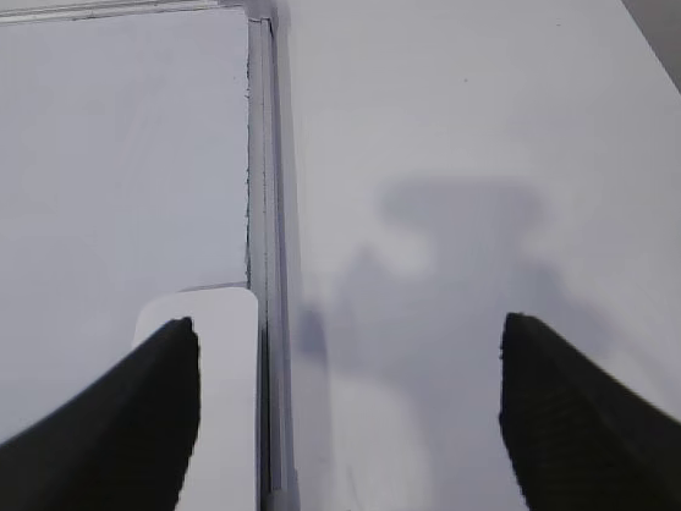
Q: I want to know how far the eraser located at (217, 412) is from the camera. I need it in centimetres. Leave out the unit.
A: 27.3
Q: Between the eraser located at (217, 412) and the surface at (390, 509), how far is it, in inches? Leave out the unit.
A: 3.7
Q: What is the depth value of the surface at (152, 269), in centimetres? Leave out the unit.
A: 36.1
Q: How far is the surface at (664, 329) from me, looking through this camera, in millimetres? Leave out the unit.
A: 332
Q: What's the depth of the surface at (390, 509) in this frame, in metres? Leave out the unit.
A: 0.288
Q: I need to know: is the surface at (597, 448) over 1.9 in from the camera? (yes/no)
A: yes
